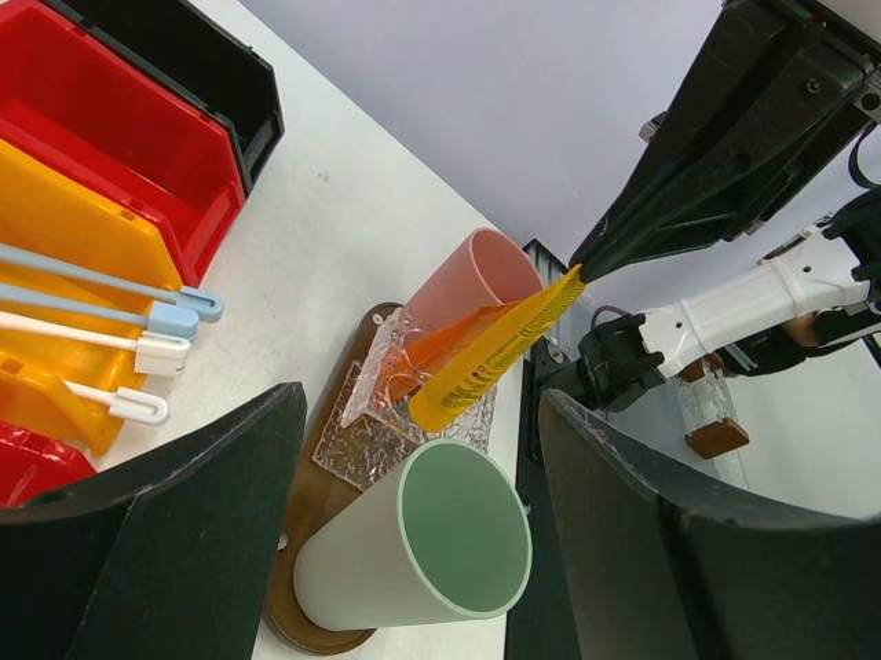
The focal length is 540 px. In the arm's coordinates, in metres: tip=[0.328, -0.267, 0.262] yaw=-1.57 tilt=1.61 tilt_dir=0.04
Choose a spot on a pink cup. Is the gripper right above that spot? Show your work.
Pink cup: at (497, 260)
Spot straight below the gripper: (144, 597)
Offset right in the image ≈ 0.150 m
Offset up in the image ≈ 0.271 m
Image right, in the arm's axes = (cos(yaw), sin(yaw)) = (cos(-1.57), sin(-1.57)) = (0.001, -1.000)
Image up, in the arm's axes = (-sin(yaw), cos(yaw)) = (1.000, 0.001)
Move = offset right * image right + offset up * image up = 0.150 * (0.001, -1.000) + 0.271 * (1.000, 0.001) = (0.271, -0.150) m
New position = tip + move = (0.328, -0.267) + (0.271, -0.150) = (0.599, -0.417) m
Length of the move = sqrt(0.271^2 + (-0.150)^2) = 0.310 m
Lined up (within 0.02 m)? 0.310 >= 0.02, so no
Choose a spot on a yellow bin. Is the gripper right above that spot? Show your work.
Yellow bin: at (57, 219)
Spot straight below the gripper: (144, 597)
Offset right in the image ≈ -0.130 m
Offset up in the image ≈ 0.165 m
Image right, in the arm's axes = (cos(yaw), sin(yaw)) = (cos(-1.57), sin(-1.57)) = (0.001, -1.000)
Image up, in the arm's axes = (-sin(yaw), cos(yaw)) = (1.000, 0.001)
Move = offset right * image right + offset up * image up = -0.130 * (0.001, -1.000) + 0.165 * (1.000, 0.001) = (0.165, 0.130) m
New position = tip + move = (0.328, -0.267) + (0.165, 0.130) = (0.493, -0.137) m
Length of the move = sqrt(0.165^2 + 0.130^2) = 0.210 m
Lined up (within 0.02 m)? 0.210 >= 0.02, so no
